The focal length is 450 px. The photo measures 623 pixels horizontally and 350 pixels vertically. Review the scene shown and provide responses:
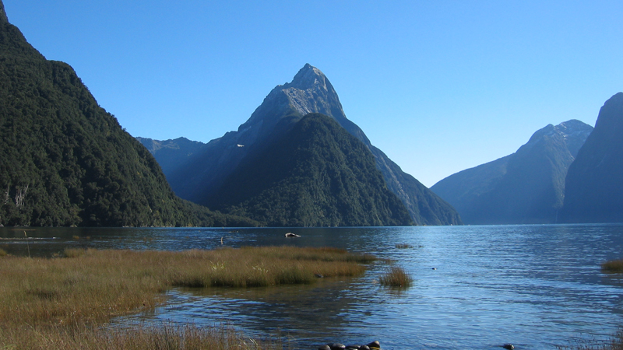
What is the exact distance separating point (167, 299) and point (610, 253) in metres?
60.1

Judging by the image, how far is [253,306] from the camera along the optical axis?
23.2 metres

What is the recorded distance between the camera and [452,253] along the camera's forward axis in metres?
66.6

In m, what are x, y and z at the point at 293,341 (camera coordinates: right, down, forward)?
(-0.63, 5.97, 16.05)

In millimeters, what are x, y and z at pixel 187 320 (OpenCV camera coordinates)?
(-5225, 6142, 18891)

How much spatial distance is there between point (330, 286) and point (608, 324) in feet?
53.0

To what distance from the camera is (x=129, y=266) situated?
111 ft

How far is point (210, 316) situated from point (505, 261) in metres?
42.8

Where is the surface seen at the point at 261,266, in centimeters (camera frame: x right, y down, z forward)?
(-372, 677, 3322)

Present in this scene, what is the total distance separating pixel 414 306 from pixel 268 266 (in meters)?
13.0

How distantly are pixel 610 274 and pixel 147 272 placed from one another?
37.0 m

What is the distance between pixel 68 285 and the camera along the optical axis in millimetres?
23156

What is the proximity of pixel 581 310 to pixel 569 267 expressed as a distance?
81.7ft

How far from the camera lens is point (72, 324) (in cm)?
1691

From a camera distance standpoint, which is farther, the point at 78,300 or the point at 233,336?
the point at 78,300

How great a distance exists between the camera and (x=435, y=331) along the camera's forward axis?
720 inches

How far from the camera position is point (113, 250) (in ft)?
153

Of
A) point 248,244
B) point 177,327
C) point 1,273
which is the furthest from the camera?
point 248,244

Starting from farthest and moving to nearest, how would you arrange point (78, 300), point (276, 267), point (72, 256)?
point (72, 256), point (276, 267), point (78, 300)

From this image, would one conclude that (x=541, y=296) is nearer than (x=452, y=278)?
Yes

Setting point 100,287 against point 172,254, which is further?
point 172,254

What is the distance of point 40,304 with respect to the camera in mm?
18672

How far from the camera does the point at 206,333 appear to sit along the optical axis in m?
14.7
